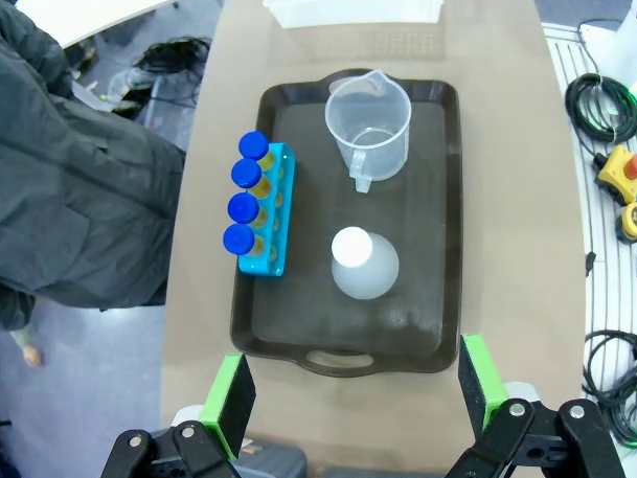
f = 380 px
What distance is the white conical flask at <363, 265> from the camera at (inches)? Around 14.0 inches.
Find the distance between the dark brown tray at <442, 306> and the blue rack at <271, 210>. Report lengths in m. Around 0.244 metres.
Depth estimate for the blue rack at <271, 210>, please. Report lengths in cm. Around 46.5 centimetres.
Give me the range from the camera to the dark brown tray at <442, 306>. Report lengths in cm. Around 45.2 centimetres.
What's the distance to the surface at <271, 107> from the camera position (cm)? Around 55.1 centimetres.
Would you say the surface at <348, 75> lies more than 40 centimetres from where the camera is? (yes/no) Yes.
